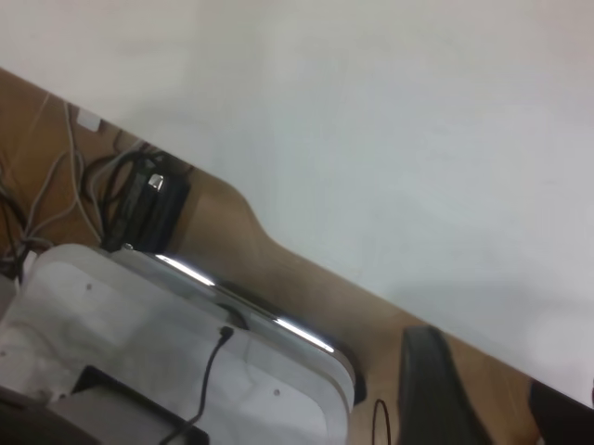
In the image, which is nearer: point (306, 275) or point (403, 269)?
point (403, 269)

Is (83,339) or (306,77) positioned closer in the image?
(306,77)

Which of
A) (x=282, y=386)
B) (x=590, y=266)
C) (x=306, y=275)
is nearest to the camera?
(x=590, y=266)

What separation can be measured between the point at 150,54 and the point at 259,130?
11.5 centimetres

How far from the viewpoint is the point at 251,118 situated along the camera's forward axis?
457 mm

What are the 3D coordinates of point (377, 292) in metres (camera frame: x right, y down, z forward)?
(0.065, 0.050, 0.432)

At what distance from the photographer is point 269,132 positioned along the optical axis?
0.45 metres

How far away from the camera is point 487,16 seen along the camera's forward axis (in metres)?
0.43

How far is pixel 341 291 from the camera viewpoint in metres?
1.41

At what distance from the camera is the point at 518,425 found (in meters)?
1.29

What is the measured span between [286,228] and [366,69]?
0.460ft

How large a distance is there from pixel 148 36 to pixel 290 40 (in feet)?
0.39

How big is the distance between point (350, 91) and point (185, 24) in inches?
5.91

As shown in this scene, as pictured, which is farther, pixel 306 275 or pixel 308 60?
pixel 306 275

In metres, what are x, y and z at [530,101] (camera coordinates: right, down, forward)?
(0.177, -0.093, 0.422)

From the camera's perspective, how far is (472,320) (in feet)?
1.37

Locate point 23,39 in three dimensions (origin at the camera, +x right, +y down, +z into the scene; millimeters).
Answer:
(-233, -163, 494)

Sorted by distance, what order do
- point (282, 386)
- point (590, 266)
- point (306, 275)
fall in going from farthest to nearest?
point (306, 275) > point (282, 386) > point (590, 266)

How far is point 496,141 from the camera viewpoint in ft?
1.39

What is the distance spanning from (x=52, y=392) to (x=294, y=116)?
595 millimetres

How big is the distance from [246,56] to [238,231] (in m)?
1.01

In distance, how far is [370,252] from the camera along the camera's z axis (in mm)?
434

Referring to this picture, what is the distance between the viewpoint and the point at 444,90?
0.43 metres
